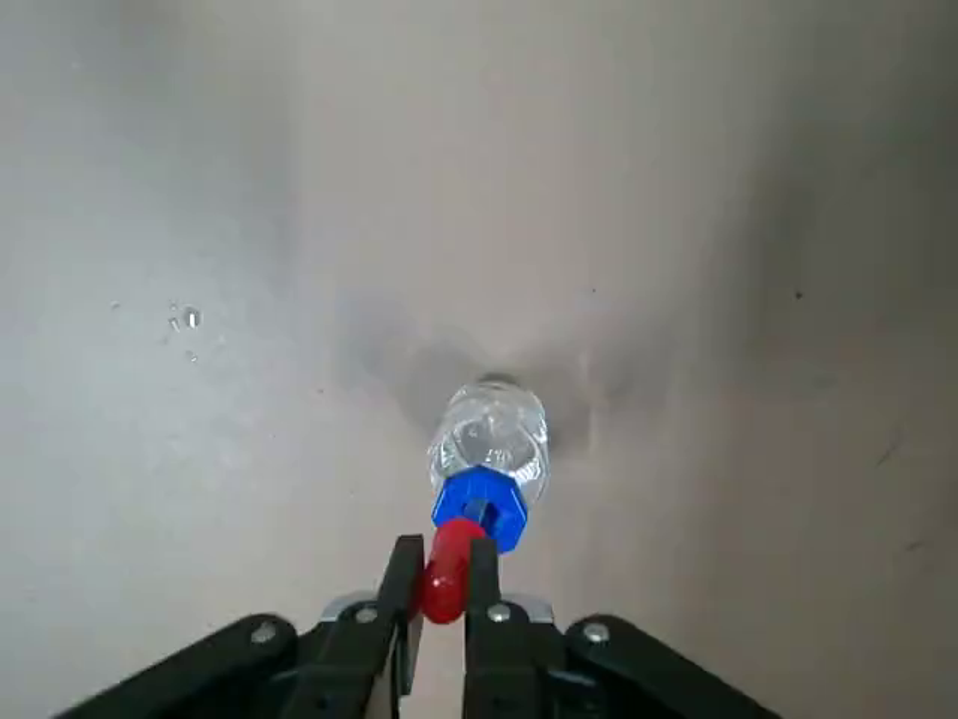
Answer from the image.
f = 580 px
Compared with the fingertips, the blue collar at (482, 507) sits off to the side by 1 cm right.
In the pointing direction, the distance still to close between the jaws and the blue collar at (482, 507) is 6 cm.
